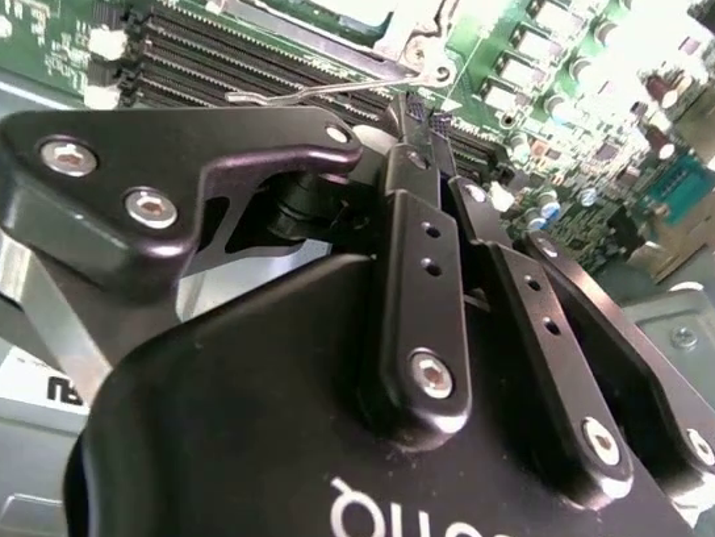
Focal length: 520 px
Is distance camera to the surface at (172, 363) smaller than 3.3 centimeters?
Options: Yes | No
No

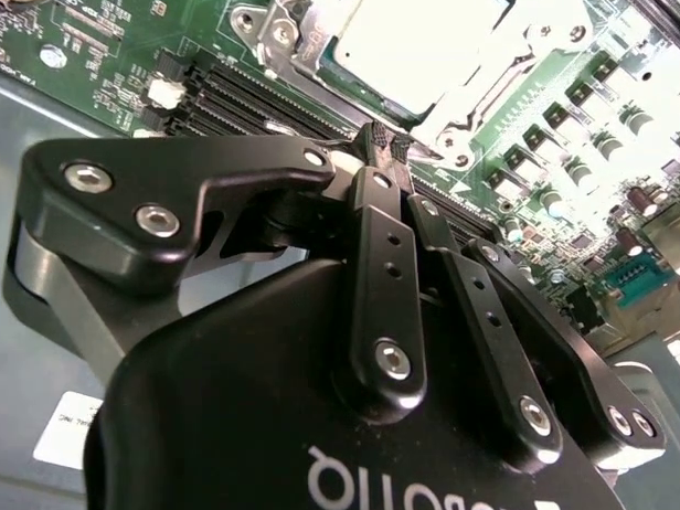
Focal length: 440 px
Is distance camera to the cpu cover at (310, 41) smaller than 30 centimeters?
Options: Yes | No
Yes

